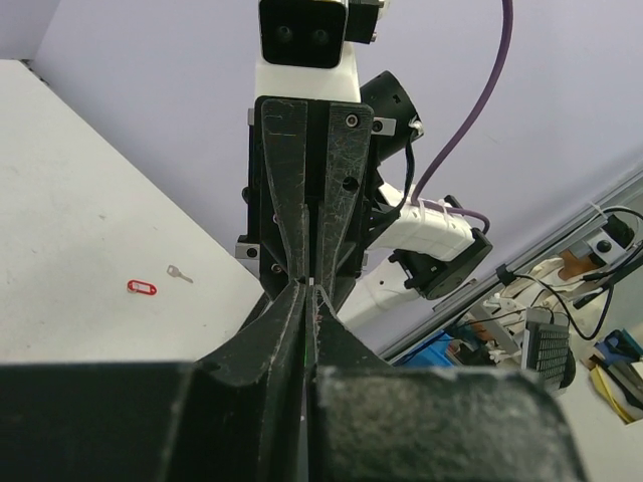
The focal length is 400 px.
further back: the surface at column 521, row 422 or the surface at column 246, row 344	the surface at column 246, row 344
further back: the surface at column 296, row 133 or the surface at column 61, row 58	the surface at column 61, row 58
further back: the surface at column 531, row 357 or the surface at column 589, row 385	the surface at column 589, row 385
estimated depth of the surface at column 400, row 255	56.3cm
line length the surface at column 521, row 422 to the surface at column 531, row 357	74.9cm
